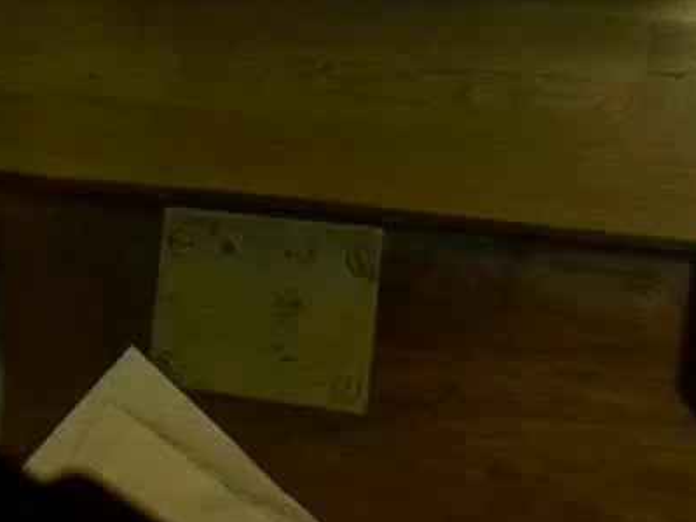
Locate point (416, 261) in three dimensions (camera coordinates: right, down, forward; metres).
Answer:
(0.023, 0.000, 0.465)

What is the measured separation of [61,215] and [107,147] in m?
0.794

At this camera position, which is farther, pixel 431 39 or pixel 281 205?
pixel 431 39

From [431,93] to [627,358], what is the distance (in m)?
0.769

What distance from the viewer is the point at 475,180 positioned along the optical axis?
1.215 m

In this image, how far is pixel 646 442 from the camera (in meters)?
0.466

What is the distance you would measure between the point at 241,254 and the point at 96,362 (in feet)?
0.223

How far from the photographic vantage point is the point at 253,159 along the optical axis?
4.050 ft

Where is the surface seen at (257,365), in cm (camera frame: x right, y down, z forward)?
(-3.4, 3.8, 47.1)

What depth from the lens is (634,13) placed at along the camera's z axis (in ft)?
3.872

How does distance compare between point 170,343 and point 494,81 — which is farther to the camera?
point 494,81

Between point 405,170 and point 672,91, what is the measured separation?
0.786 feet

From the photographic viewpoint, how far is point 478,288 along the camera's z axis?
464 mm

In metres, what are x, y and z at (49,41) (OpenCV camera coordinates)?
(-0.295, -0.218, 1.238)

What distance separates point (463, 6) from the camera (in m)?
1.195

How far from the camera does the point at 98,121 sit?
124.5 centimetres

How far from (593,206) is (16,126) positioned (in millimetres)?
554

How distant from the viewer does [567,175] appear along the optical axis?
1205mm

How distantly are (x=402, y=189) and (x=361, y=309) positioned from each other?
0.762 m

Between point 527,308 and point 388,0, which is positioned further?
point 388,0

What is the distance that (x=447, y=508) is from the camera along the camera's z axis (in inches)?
18.56
